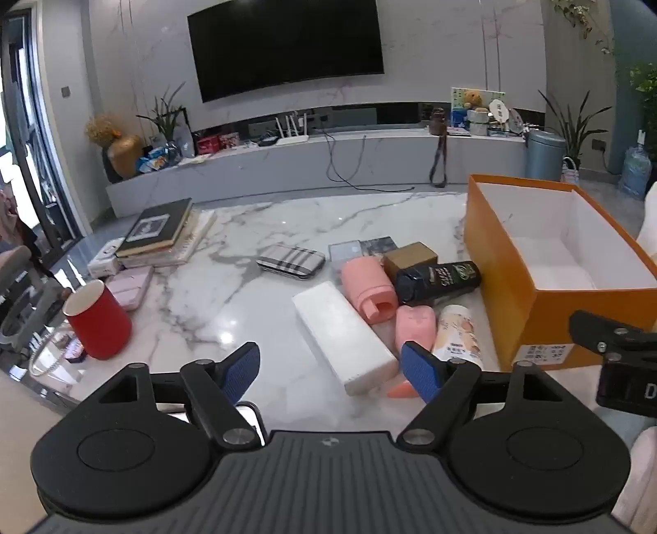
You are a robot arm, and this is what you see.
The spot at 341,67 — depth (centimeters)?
It's 156.7 centimeters away.
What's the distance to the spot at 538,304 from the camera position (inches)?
Close to 8.8 inches.
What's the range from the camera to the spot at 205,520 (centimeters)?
Roughly 3.5 centimeters from the viewpoint.
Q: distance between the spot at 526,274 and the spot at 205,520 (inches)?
Around 11.2 inches, point to point.
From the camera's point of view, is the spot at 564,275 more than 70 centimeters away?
No
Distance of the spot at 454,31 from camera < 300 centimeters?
Yes
